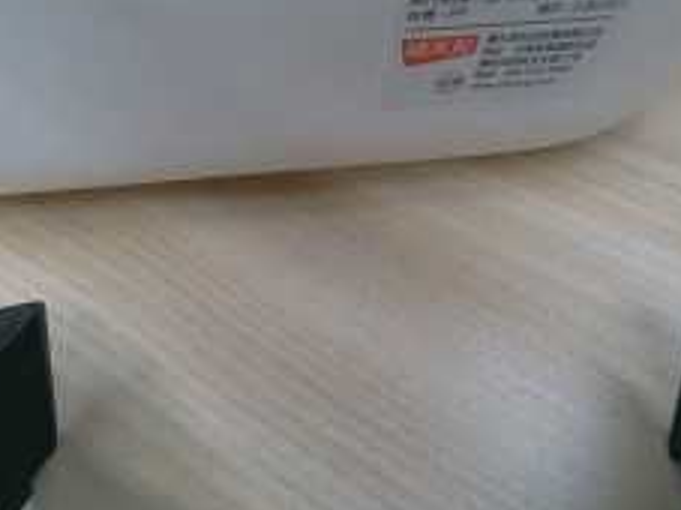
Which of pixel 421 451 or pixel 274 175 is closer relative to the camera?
pixel 421 451

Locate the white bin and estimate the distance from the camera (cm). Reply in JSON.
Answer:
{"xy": [112, 55], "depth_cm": 10.4}

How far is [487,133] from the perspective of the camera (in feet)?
0.440

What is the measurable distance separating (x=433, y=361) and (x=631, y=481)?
0.141 ft

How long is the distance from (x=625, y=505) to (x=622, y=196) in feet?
0.226

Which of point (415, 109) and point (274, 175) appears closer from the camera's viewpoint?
point (415, 109)

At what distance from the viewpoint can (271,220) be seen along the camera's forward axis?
15.1cm

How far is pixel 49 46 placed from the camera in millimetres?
101

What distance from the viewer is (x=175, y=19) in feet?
0.323

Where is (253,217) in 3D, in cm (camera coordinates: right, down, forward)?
(-2.0, -0.9, 15.1)

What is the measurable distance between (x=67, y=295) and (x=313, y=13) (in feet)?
0.275

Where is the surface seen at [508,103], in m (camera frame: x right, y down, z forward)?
(0.031, -0.028, 0.126)

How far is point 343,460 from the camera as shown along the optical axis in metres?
0.126

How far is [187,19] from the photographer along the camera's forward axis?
9.9 cm

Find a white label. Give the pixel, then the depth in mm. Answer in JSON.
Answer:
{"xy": [517, 10], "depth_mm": 105}

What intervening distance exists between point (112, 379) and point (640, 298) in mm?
113

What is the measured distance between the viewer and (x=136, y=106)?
0.377ft

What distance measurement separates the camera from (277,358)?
135 mm
